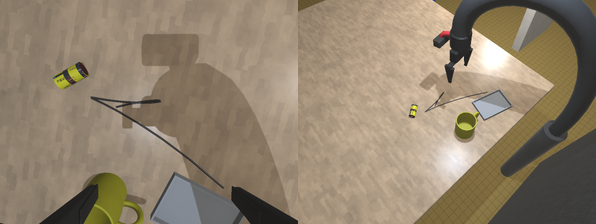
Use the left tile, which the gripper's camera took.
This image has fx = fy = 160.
How far forward is the battery, measured from the fingertips along where the gripper points?
(a) 14.7cm
(b) 6.9cm
(c) 31.4cm
(a)
Please state the horizontal and vertical adjustment that aligns the gripper's axis with the tray.
(a) left 6.8cm / down 12.1cm
(b) left 6.8cm / up 12.1cm
(c) right 6.8cm / up 12.1cm
(d) right 6.8cm / down 12.1cm
(d)
Current distance from fingertips to the mug?
(a) 15.3cm
(b) 9.2cm
(a)
Need the left-right offset of the battery wrt the fingertips.
(a) right 14.0cm
(b) left 14.0cm
(b)
The tray: how far in front of the fingers, along the direction the hand points?
(a) 17.0cm
(b) 9.6cm
(a)
Up or down, in the image from the gripper's camera, to point the fingers at the battery?
(a) up
(b) down
(a)
